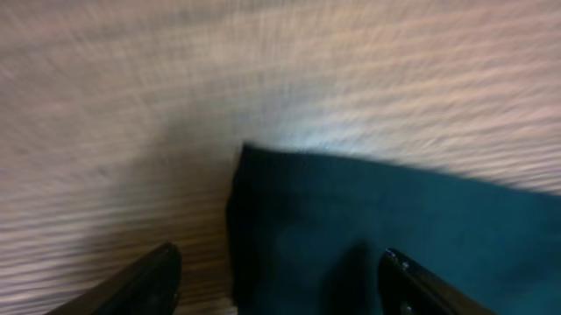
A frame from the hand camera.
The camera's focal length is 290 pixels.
- What would it take, sideways and vertically, for the arm to point at the black fabric located at (322, 209)? Measure in millimeters. Digits only. Use signs: + is left and up.
= (-16, 5)
- How far past the fingertips, in the pointing direction, is the black fabric located at (322, 209)? Measure in millimeters. Digits only.
= 20
